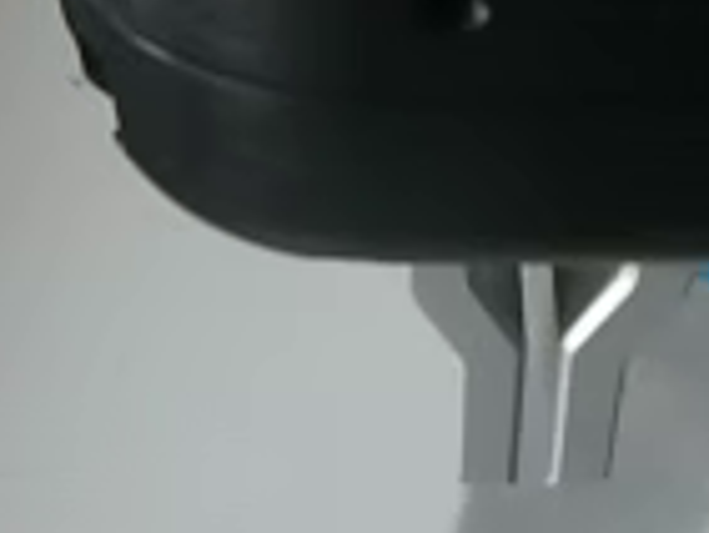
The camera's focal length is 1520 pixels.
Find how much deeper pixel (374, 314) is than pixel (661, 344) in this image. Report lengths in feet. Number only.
3.1

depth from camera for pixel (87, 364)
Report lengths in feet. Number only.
4.4

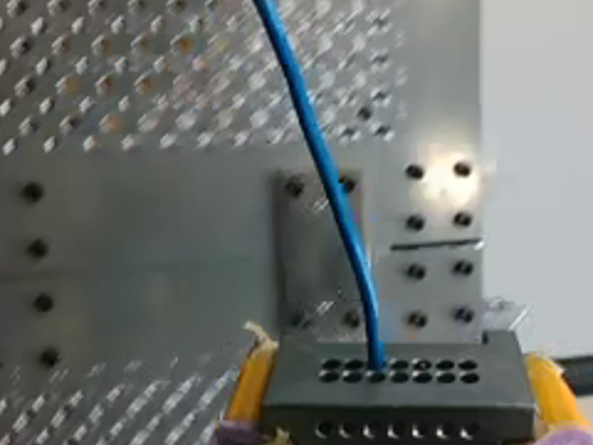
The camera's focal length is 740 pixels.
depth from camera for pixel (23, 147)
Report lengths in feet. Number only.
1.4

